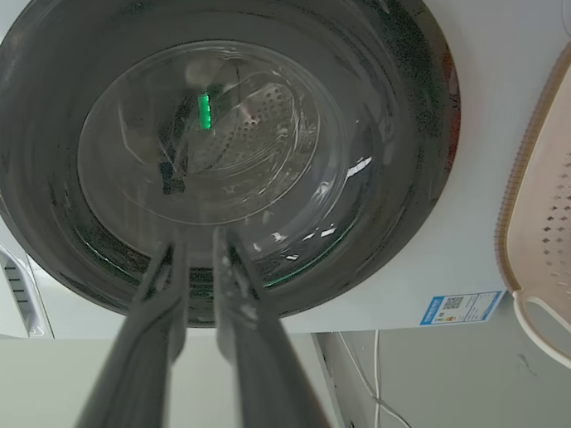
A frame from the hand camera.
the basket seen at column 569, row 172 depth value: 52.3 centimetres.
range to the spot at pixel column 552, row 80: 47.6 centimetres.
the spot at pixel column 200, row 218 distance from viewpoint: 53.7 centimetres.
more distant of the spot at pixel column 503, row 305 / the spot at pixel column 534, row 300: The spot at pixel column 503, row 305.
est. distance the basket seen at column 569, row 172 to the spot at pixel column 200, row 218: 42.7 centimetres.
